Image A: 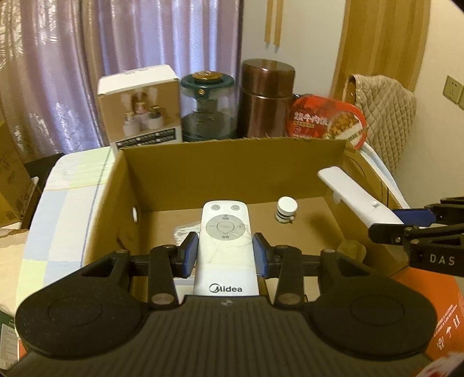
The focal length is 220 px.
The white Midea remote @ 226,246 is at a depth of 5 inches.
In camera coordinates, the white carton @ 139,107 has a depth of 12 inches.
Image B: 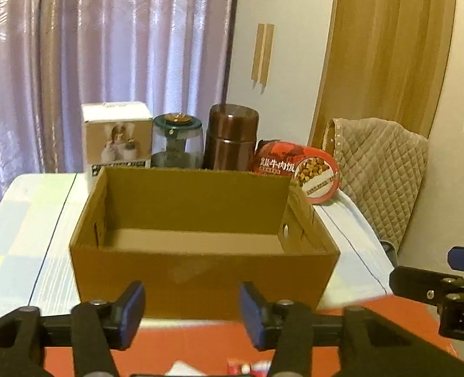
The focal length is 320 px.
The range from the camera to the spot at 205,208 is 22 inches.
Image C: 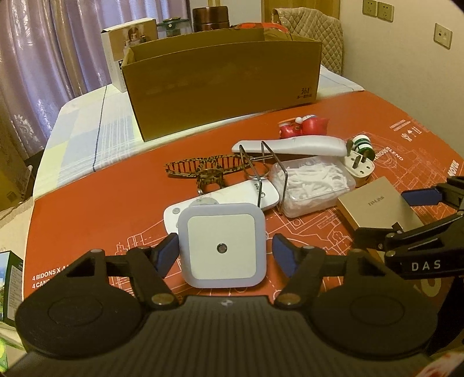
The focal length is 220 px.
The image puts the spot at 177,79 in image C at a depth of 11 inches.
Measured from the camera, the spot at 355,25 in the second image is 28 inches away.
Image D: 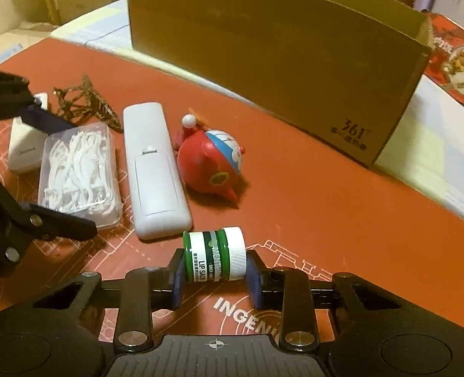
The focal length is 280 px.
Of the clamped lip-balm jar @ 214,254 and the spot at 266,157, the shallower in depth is the clamped lip-balm jar @ 214,254.
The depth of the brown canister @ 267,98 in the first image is 15 inches.
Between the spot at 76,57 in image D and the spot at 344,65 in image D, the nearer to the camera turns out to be the spot at 344,65 in image D.
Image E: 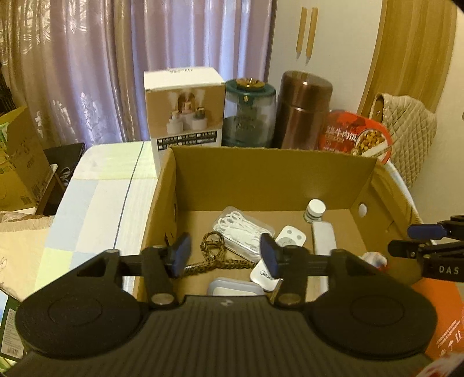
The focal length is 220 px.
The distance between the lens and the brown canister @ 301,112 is 15 inches.
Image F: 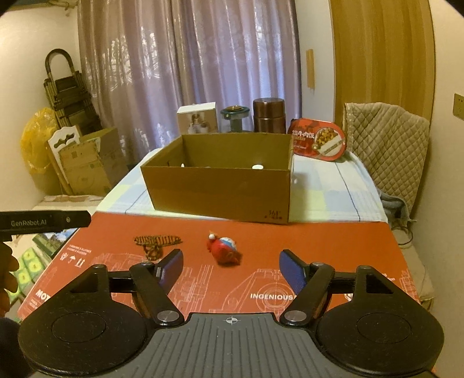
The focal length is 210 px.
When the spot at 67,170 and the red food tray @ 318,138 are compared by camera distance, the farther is the spot at 67,170.
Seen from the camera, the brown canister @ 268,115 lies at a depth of 26 inches.
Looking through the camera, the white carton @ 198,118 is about 27 inches away.
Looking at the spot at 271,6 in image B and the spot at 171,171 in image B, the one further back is the spot at 271,6 in image B.
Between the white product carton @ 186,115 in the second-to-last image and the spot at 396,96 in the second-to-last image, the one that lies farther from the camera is the spot at 396,96 in the second-to-last image.
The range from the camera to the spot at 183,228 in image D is 7 inches.
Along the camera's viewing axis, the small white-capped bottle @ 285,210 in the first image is 12 inches out.
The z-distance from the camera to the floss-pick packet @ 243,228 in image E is 12 inches.
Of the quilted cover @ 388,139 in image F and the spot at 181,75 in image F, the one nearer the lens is the quilted cover @ 388,139 in image F.
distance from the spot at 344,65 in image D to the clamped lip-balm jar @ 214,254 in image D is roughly 7 inches
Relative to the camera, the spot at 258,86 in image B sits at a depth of 45 inches.
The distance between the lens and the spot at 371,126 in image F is 25 inches.
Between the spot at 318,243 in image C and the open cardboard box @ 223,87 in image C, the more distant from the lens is the open cardboard box @ 223,87 in image C.
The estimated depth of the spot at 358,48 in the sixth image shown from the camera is 21 inches.
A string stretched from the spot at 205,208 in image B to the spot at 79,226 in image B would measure 10 inches.
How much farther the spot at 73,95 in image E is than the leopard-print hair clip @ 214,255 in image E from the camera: 29 inches.
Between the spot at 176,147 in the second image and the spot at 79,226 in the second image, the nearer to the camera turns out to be the spot at 79,226 in the second image.
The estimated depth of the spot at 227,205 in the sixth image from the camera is 18 inches.
